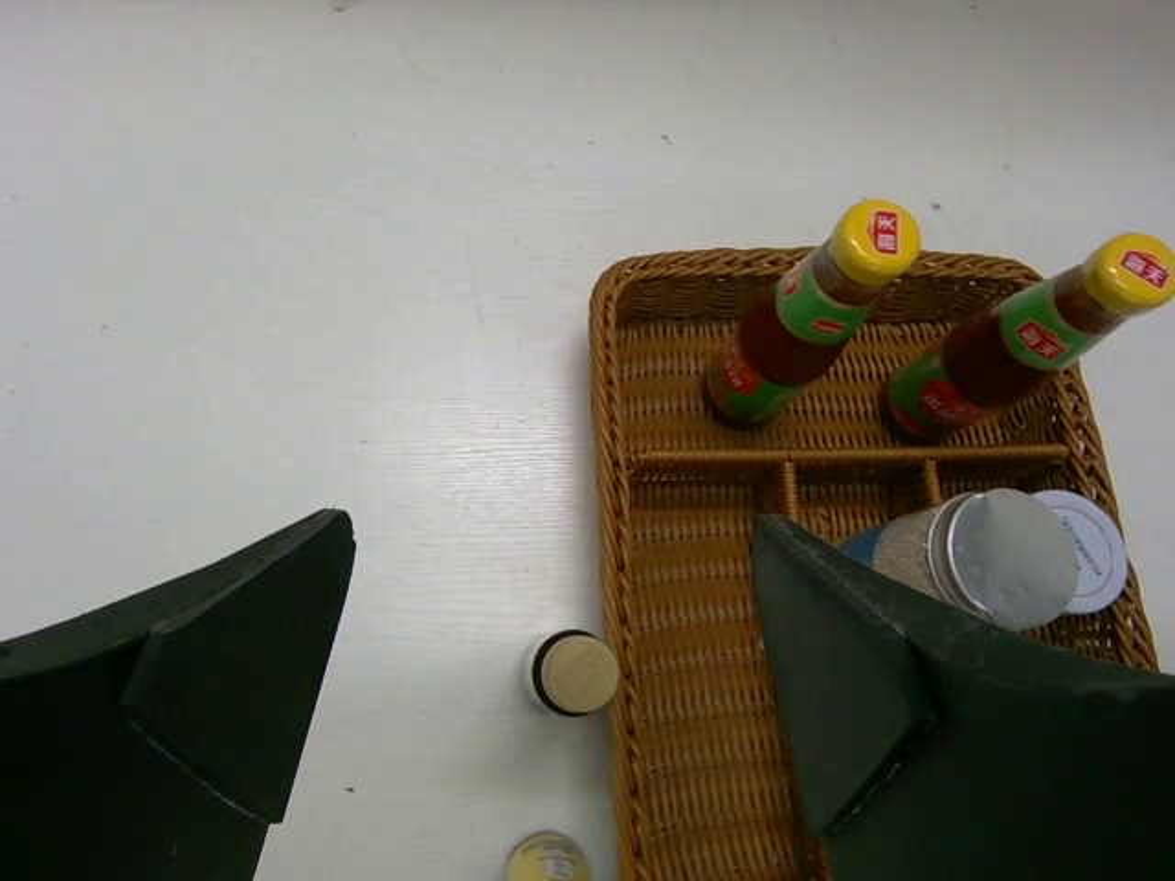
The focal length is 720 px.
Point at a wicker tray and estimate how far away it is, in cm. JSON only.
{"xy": [707, 802], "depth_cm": 39.3}
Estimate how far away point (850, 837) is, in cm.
9.5
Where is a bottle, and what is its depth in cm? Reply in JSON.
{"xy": [790, 338], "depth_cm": 33.9}
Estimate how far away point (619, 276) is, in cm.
42.1
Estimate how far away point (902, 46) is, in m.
0.569
